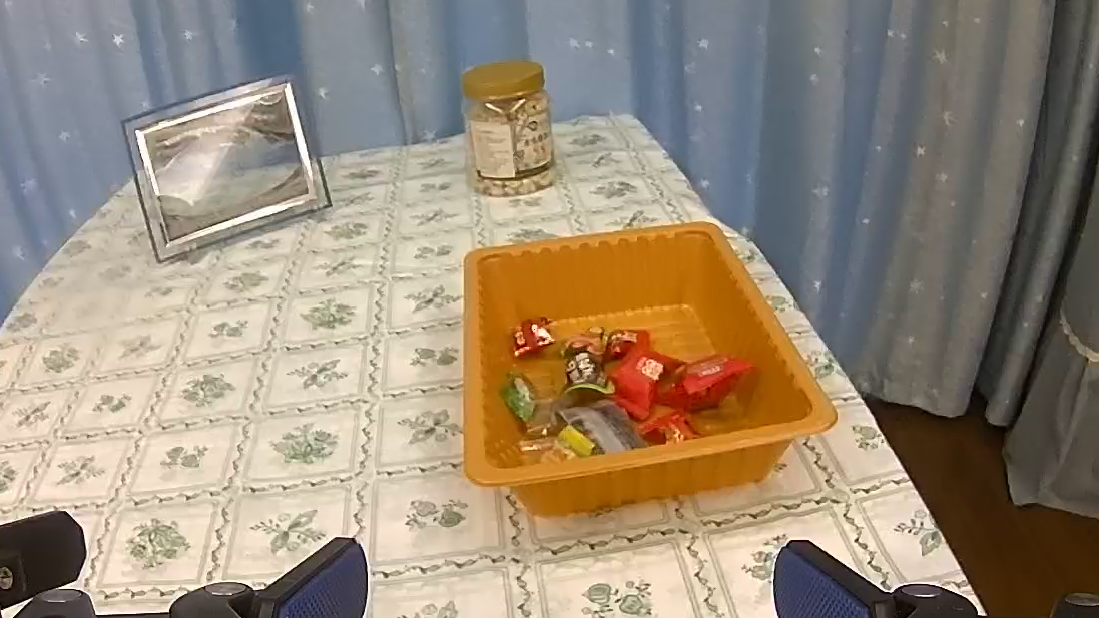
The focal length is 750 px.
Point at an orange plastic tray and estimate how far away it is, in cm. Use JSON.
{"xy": [675, 280], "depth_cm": 63.7}
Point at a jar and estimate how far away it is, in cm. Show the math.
Position in the image: (503, 95)
Edge pixels: (466, 133), (550, 124)
Apparent size = sqrt((550 - 466)^2 + (133 - 124)^2) = 84 px
True size ≈ 9.6 cm
Distance = focal length * true size / apparent size = 750 * 9.6 / 84 = 85.7 cm
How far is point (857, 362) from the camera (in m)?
1.596
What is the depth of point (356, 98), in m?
0.990
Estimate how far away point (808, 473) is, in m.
0.477
